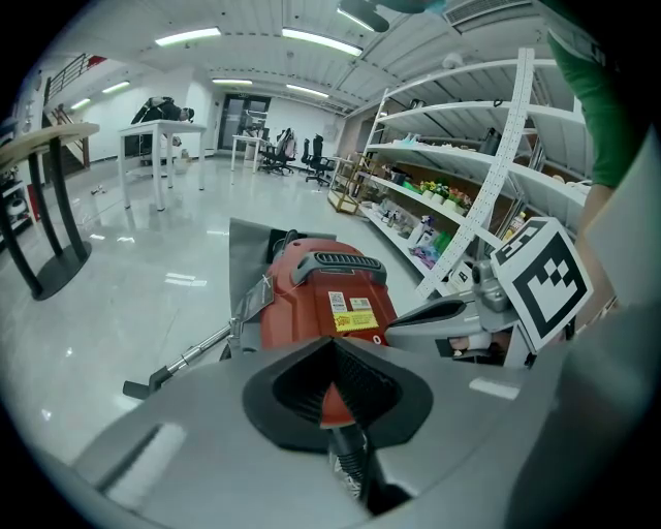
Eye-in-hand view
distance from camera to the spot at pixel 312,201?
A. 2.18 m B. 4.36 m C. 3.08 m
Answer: A
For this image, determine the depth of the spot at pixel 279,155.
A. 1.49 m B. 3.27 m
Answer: B
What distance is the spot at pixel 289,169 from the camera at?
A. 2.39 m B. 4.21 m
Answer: B
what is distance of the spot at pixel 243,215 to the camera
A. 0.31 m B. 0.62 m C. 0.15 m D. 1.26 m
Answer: D
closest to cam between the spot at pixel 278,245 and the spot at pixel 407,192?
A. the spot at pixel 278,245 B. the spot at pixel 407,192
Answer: A
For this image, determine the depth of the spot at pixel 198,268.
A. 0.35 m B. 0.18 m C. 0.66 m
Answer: C
